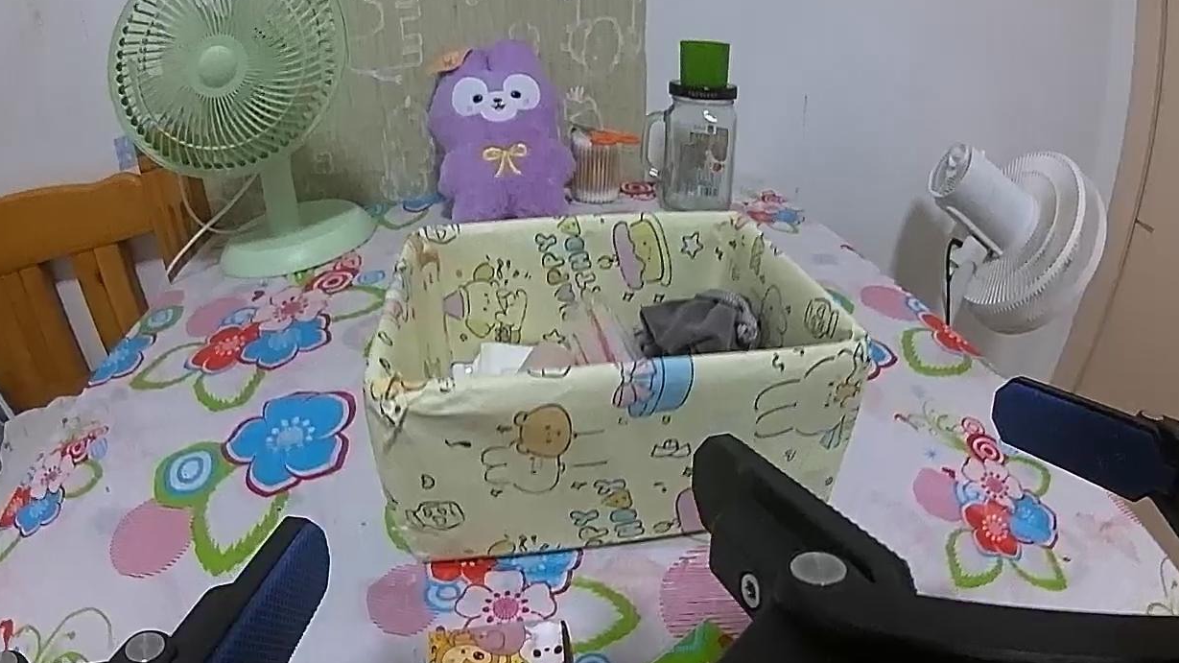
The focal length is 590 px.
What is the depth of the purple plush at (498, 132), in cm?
60.5
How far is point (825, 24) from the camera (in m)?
0.635
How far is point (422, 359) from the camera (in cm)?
26.8
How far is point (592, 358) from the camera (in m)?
0.269
